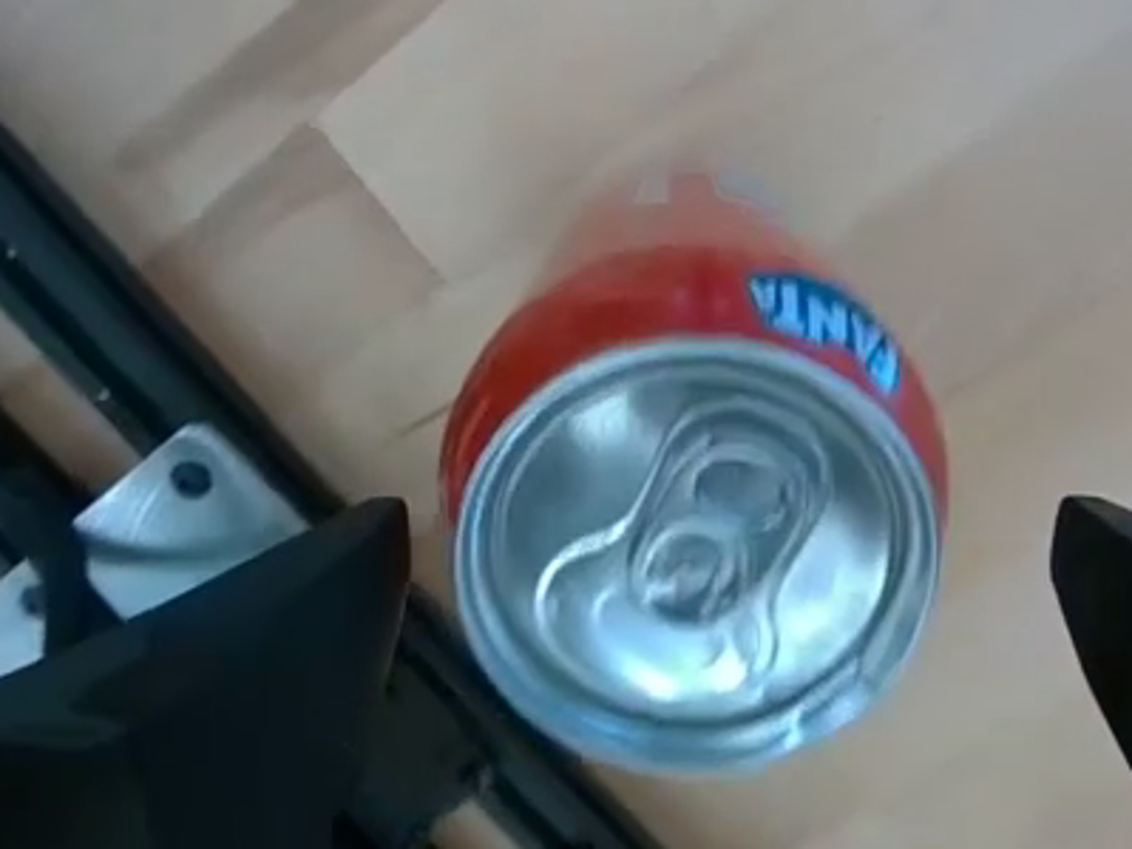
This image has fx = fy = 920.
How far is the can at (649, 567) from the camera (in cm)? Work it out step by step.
True size ~ 6.1 cm
Endpoints: (537, 725), (846, 294)
Apparent size = sqrt((846 - 537)**2 + (725 - 294)**2) = 530 px
Depth = focal length * true size / apparent size = 920 * 6.1 / 530 = 10.6 cm
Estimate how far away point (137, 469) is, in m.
0.214
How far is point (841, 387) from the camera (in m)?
0.094
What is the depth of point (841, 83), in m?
0.202
